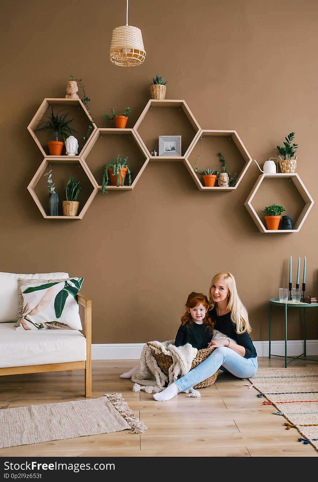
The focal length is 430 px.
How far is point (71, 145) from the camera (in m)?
3.666
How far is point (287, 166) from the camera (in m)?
3.848
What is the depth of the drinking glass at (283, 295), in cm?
368.2
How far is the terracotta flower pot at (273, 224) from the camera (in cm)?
381.6
